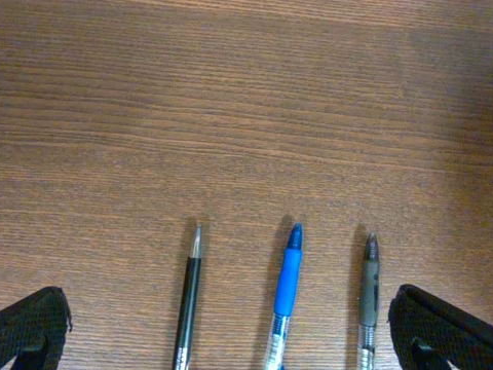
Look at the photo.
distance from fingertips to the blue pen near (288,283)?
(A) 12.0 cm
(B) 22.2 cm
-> (A) 12.0 cm
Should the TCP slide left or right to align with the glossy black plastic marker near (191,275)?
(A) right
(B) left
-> (B) left
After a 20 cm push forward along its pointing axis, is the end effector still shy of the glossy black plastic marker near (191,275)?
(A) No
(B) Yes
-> (A) No
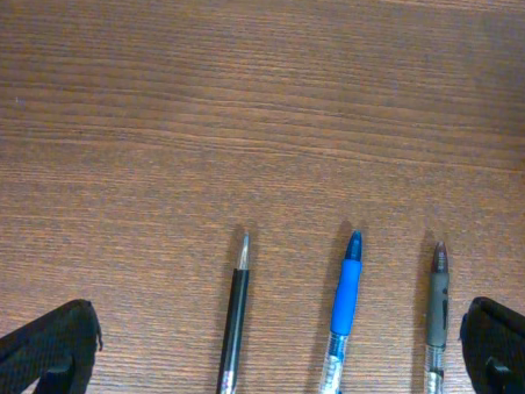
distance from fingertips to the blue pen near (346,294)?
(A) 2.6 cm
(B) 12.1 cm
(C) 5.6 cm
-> (B) 12.1 cm
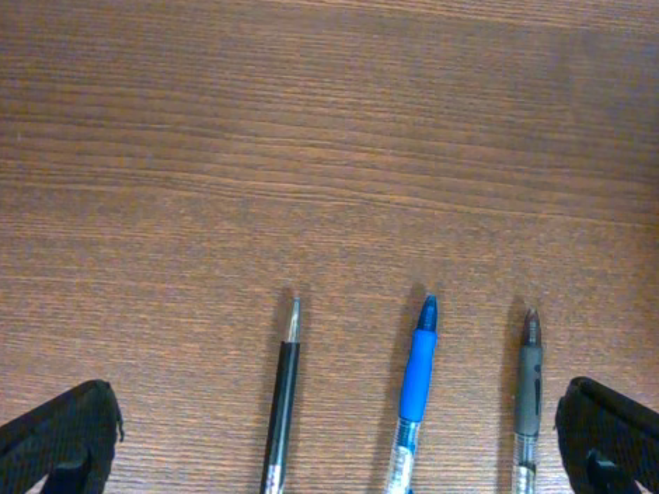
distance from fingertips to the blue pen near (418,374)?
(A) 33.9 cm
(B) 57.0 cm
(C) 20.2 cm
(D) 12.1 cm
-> (D) 12.1 cm
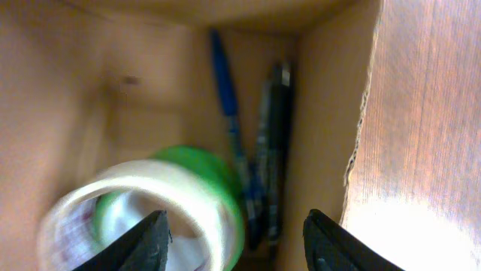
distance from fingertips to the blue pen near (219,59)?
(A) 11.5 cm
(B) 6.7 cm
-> (A) 11.5 cm
